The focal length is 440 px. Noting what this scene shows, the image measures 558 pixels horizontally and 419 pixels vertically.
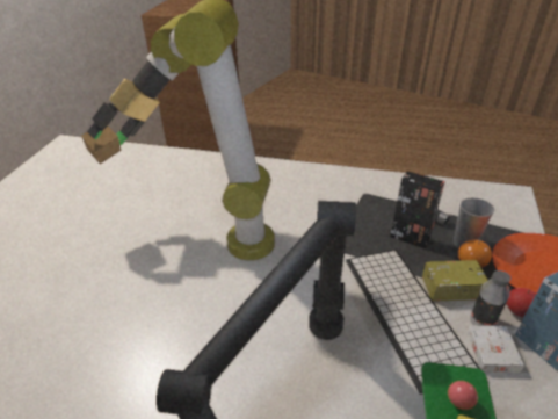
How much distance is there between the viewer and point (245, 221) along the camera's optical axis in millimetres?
1057

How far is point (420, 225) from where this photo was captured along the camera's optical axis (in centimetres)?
110.1

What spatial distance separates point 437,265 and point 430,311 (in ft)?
0.376

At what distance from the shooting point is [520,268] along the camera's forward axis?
107.0cm

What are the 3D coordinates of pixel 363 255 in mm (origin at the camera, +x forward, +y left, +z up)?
(1094, -204, -114)

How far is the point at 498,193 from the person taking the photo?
1314 mm

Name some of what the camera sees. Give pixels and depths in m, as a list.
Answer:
- cup (472, 223): 1.067 m
- keyboard (407, 313): 0.949 m

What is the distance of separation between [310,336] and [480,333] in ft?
1.091

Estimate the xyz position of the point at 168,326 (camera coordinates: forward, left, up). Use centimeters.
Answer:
(94.3, 24.0, -25.6)

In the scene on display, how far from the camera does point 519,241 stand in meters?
1.129

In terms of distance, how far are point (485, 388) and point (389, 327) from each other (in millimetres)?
234

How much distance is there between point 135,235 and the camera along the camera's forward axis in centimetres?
118.9

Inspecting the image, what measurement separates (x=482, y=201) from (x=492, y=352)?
1.248 feet

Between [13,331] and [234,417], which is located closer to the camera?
[234,417]

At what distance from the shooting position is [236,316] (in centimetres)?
60.9

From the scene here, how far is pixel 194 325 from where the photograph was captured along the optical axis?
37.22 inches
